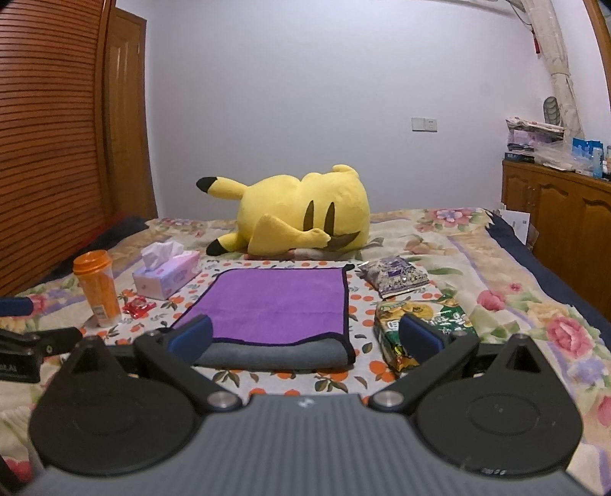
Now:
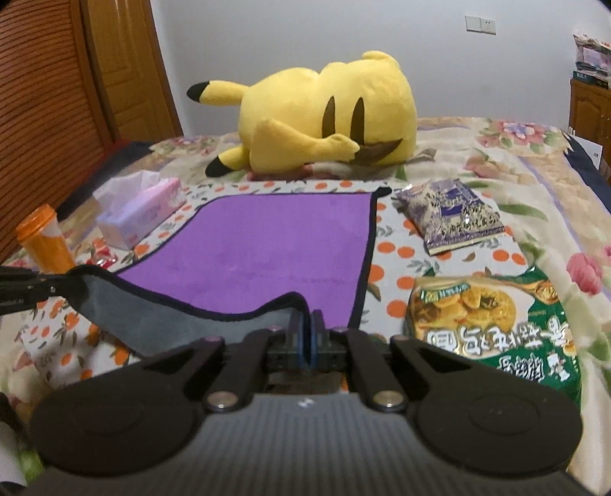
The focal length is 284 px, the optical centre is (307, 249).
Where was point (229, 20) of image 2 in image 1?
[212, 112]
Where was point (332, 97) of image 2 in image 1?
[312, 201]
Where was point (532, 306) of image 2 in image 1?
[442, 309]
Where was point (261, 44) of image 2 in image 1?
[236, 140]
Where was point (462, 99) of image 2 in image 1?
[405, 192]
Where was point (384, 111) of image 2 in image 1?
[348, 212]
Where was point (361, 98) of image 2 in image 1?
[332, 203]
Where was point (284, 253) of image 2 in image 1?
[293, 301]
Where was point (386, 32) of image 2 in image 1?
[344, 135]
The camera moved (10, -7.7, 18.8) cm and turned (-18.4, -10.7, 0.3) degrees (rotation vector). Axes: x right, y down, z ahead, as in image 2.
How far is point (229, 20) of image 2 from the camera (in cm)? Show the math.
Match in image 1: (212, 112)
Lens distortion: too large to triangulate
Estimated depth ≈ 124.7 cm
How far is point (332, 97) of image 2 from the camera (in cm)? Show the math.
Match in image 1: (312, 201)
Lens distortion: too large to triangulate
Estimated depth ≈ 48.6 cm
